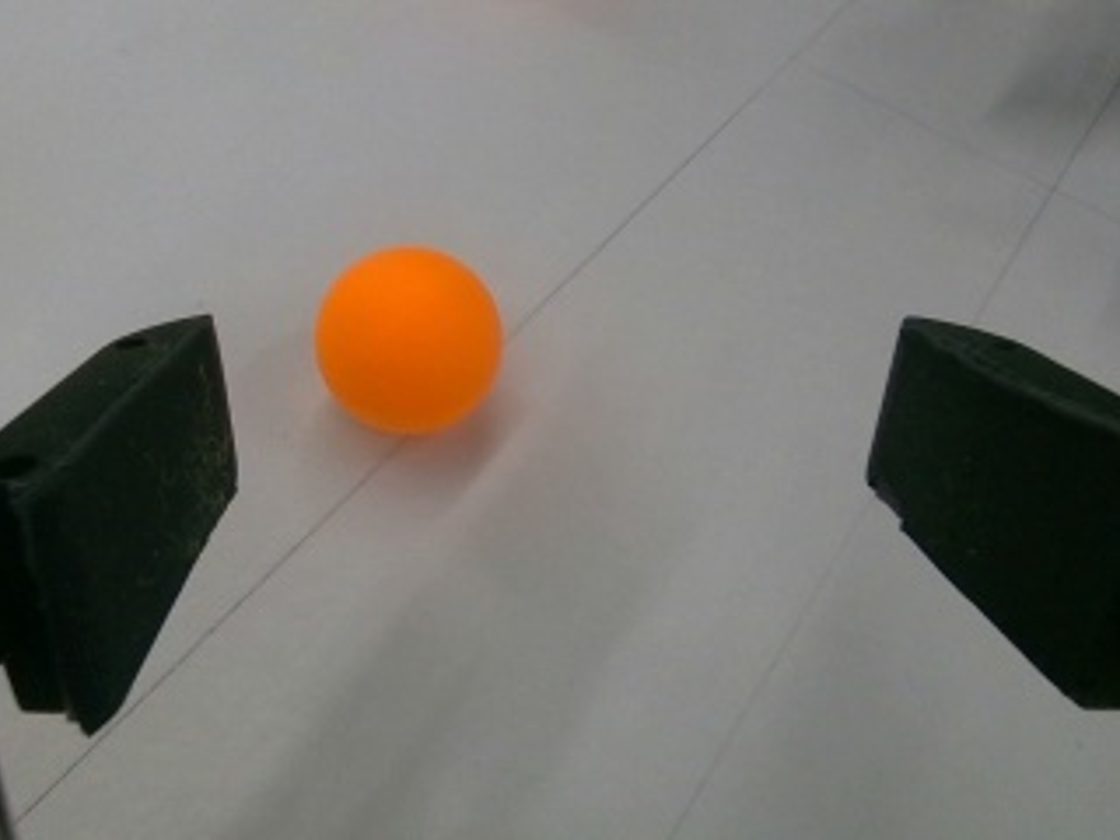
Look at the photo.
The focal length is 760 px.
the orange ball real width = 1.5 in
